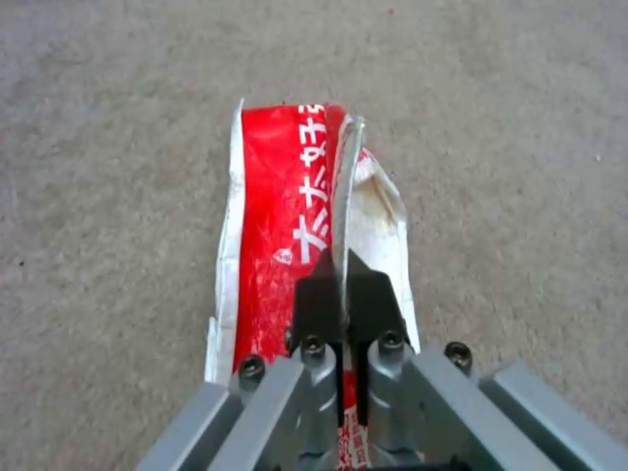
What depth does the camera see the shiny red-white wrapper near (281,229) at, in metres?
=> 0.154 m
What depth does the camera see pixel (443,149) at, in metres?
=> 0.228 m
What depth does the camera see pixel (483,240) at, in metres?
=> 0.196 m
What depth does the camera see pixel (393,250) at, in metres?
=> 0.161 m
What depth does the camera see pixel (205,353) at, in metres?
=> 0.138 m
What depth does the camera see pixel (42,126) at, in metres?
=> 0.175 m
